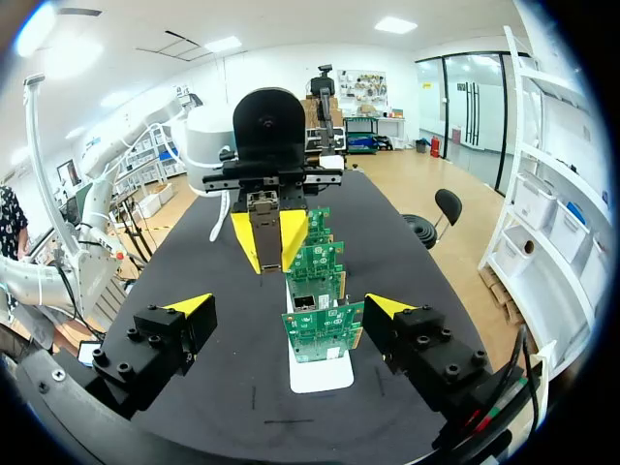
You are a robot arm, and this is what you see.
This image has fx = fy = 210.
Query: Check whether point 177,219 lies at a greater depth than the silver network port at pixel 302,301. (Y/N)
Result: Y.
Query: From where this photo was taken, how far away is point 447,210?
Result: 35.9in.
Query: If I'm looking through this camera, how far away is point 239,319?
Result: 11.8in.
